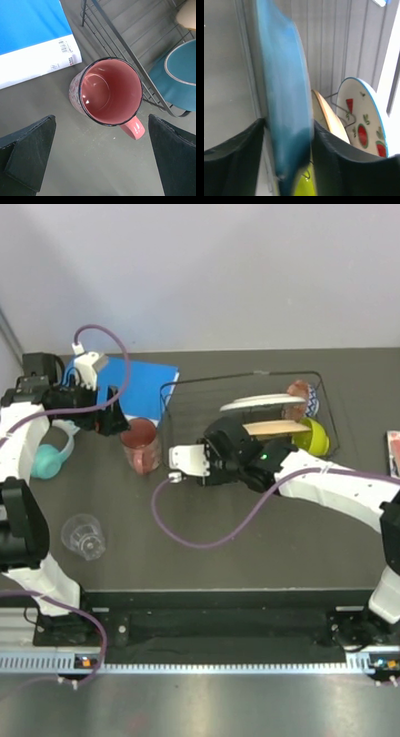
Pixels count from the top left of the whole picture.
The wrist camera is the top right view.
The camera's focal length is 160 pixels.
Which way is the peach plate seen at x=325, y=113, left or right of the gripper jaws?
right
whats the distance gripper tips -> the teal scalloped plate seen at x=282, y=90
about 4.3 centimeters
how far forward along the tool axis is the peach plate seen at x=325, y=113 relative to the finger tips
about 2.0 centimeters
